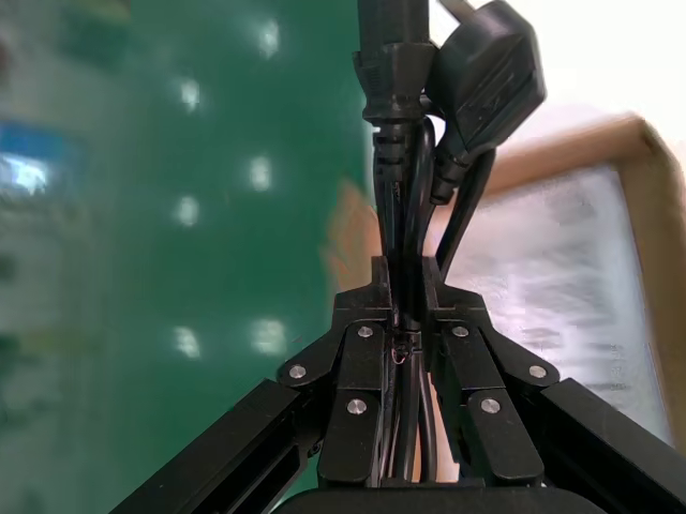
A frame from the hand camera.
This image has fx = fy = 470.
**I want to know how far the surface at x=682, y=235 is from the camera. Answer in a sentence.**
The distance from the camera to the surface at x=682, y=235 is 23.7 centimetres.

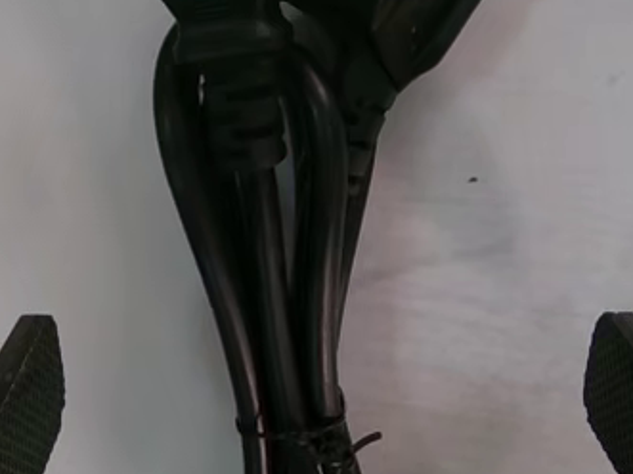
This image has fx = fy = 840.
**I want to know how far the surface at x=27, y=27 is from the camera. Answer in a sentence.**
The distance from the camera to the surface at x=27, y=27 is 18.2 centimetres.

